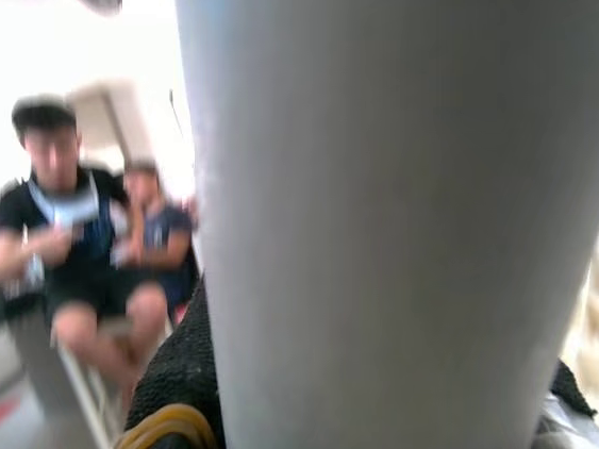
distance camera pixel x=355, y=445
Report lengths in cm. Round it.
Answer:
6 cm
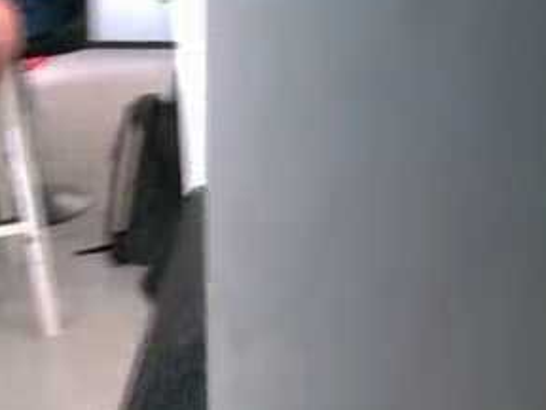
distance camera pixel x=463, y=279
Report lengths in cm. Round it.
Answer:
4 cm
